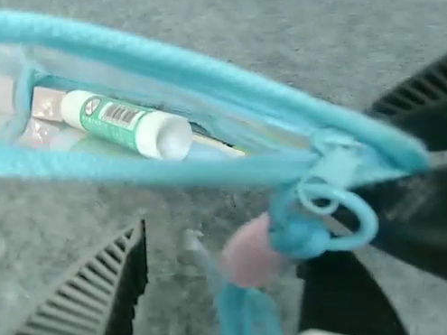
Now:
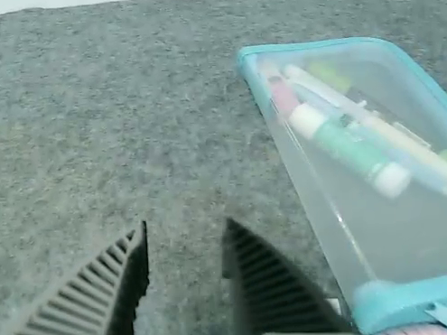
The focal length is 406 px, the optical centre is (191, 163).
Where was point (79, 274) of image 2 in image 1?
on the gripper
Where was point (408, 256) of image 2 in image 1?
hidden
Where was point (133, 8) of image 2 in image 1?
out of view
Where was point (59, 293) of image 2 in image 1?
on the gripper
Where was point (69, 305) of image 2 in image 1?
on the gripper
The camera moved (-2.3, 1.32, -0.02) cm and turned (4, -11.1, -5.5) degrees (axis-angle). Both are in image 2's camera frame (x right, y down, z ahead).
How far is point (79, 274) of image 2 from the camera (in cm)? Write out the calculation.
Match in image 1: it moves with the camera, so can't triangulate
Depth ≈ 10.2 cm
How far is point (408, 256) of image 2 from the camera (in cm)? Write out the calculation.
Match in image 1: hidden, so can't triangulate
Depth ≈ 21.8 cm
